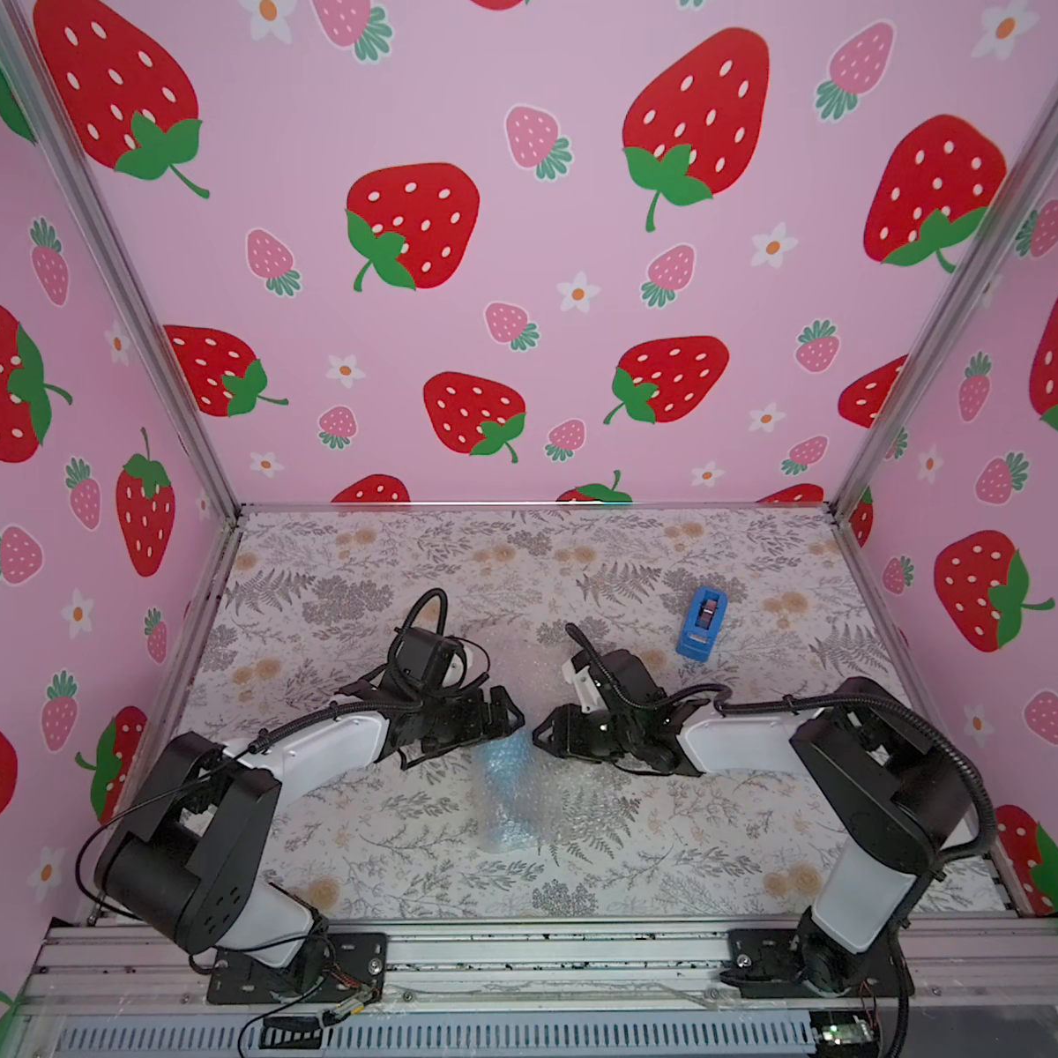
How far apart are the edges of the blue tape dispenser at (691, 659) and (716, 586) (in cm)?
12.8
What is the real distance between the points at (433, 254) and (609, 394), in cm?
36.4
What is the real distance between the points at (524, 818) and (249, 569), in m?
0.669
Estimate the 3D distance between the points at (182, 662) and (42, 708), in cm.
30.5
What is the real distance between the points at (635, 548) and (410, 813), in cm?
60.5
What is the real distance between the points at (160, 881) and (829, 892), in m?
0.588
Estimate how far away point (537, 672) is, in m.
0.994
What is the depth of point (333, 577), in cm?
113.8
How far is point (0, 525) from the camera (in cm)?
71.0
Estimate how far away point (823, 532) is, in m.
1.213
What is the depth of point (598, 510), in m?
1.252
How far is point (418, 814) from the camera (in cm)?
87.6
